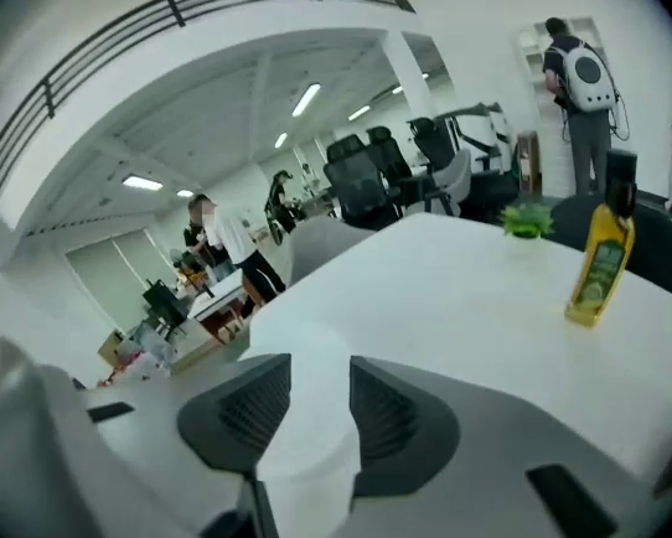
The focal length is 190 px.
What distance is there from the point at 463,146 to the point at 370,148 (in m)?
0.926

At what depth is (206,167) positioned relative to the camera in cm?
392.4

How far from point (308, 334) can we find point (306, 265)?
546mm

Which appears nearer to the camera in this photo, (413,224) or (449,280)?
(449,280)

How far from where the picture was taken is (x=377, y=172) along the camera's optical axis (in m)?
1.561

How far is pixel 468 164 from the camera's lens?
930 mm

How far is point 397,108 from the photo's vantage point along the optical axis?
199.82 inches

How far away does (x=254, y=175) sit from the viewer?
17.445ft

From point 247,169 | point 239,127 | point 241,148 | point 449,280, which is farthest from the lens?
point 247,169

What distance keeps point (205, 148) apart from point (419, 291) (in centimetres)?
464.5

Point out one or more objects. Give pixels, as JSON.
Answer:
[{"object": "tray", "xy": [313, 432]}, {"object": "yellow bottle", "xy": [599, 265]}]

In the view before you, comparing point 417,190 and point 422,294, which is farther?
point 417,190

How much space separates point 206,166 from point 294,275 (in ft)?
16.745

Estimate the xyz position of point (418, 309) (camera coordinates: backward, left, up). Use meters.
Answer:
(-0.289, -0.134, -0.065)

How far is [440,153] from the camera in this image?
130.7 centimetres

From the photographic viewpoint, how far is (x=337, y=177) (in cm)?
163.4

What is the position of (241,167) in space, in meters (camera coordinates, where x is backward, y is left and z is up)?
(-5.098, 2.981, 3.231)

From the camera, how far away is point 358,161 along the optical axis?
1.557m
